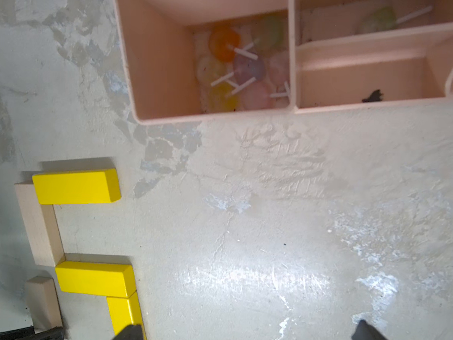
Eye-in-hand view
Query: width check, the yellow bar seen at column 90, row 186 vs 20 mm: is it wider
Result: yes
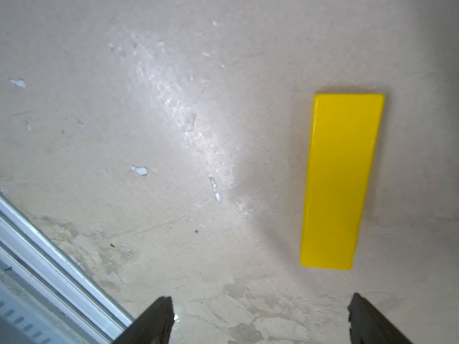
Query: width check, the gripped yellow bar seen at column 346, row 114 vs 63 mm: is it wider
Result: no
